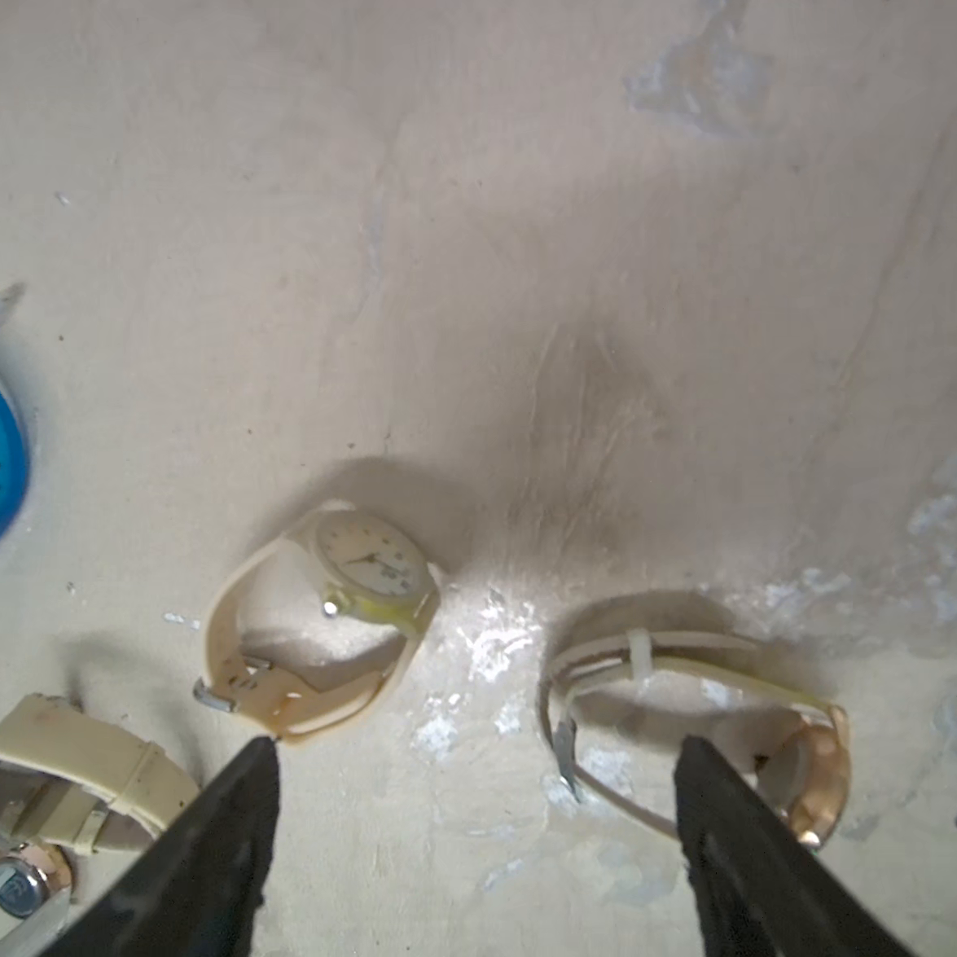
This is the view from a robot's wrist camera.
Would moving the gripper 1.1 centimeters in its pointing direction leave it still before the tan watch at [805, 774]?
yes
Checking: how far is the cream watch at [366, 567] from my camera right now? Answer in a sentence.
Its depth is about 13.3 centimeters.
Looking at the image, does the cream watch at [366, 567] sit to the right of the end effector?
no
